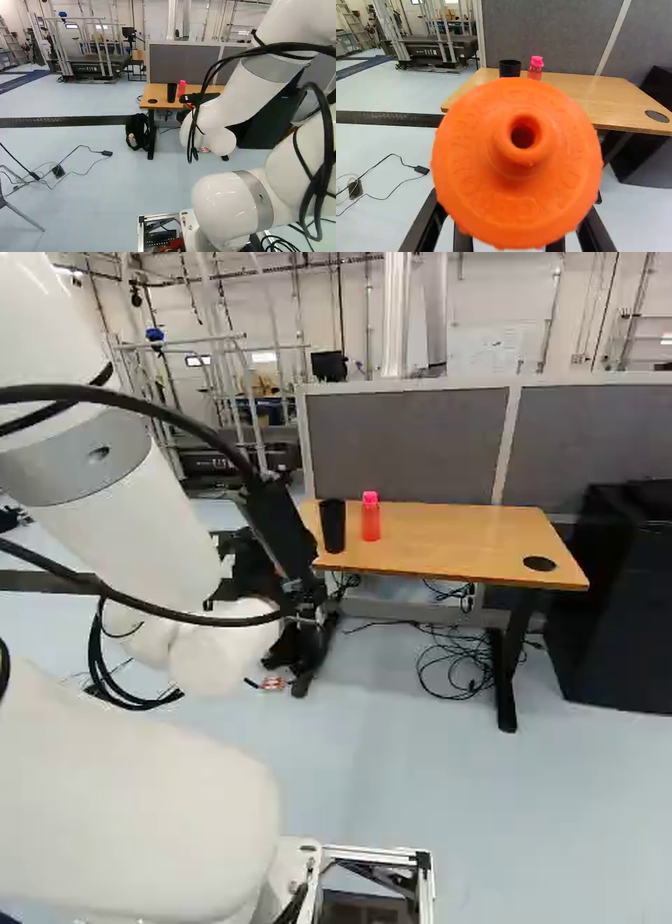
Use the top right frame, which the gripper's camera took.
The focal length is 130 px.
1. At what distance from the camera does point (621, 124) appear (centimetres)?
49.0 cm.
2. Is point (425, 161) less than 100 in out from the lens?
Yes.
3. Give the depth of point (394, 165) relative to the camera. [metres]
1.171 m.
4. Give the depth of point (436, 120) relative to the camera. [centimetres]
169.2 cm.
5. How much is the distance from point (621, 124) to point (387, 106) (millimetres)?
2652 mm.
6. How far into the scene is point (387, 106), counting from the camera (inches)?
77.2 in.
